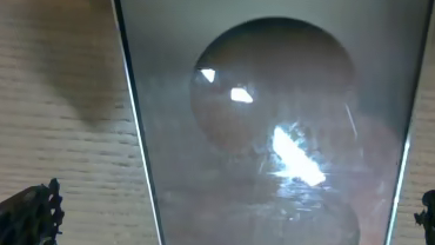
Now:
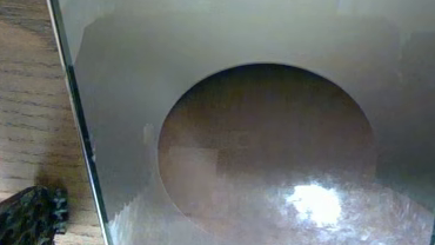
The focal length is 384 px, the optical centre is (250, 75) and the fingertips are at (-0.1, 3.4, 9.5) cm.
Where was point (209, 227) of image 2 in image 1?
[229, 151]
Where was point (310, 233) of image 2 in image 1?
[307, 154]
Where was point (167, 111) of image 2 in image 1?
[198, 57]
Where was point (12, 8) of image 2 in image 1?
out of view
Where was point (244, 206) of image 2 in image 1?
[256, 133]
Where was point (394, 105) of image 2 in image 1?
[372, 48]
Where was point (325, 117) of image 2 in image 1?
[318, 59]
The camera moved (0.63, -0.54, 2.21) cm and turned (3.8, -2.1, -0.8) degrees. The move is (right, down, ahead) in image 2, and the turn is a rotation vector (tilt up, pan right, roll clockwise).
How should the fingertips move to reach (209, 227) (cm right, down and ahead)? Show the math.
Same point in image 1: (229, 151)
Lens distortion: small
Without the rotation = (229, 151) rotated by (-3.8, 2.1, 0.8) degrees = (242, 178)
Shift in y = 178 − 227 = -49 px
Pixels from centre = 178 − 75 = 103 px
Depth = (focal length × move down − pixels from centre × move ahead) / shift = (384 × (-0.54) − 103 × 2.21) / (-49) = (-207.36 − 227.63) / (-49) = -434.99 / (-49) = 8.9 cm
Right of the camera = (x − centre x) × depth / focal length = (209 − 250) × 8.9 / 384 = -1.0 cm
Down from the camera = (y − centre y) × depth / focal length = (227 − 75) × 8.9 / 384 = 3.5 cm
From the fingertips = (right, down, depth) − fingertips = (-1.0, 3.5, 8.9) − (-0.1, 3.4, 9.5) = (-0.9, 0.1, -0.6) cm
Is that point where the fingertips would close? yes
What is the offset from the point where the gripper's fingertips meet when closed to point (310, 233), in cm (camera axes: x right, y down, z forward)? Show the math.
Same point in image 1: (307, 154)
Lens distortion: small
Without the rotation = (307, 154) rotated by (-3.8, 2.1, 0.8) degrees = (321, 182)
Shift in y = 182 − 233 = -51 px
Pixels from centre = 182 − 75 = 107 px
Depth = (focal length × move down − pixels from centre × move ahead) / shift = (384 × (-0.54) − 107 × 2.21) / (-51) = (-207.36 − 236.47) / (-51) = -443.83 / (-51) = 8.7 cm
Right of the camera = (x − centre x) × depth / focal length = (310 − 250) × 8.7 / 384 = 1.4 cm
Down from the camera = (y − centre y) × depth / focal length = (233 − 75) × 8.7 / 384 = 3.6 cm
From the fingertips = (right, down, depth) − fingertips = (1.4, 3.6, 8.7) − (-0.1, 3.4, 9.5) = (1.5, 0.2, -0.8) cm
Is that point where the fingertips would close? yes
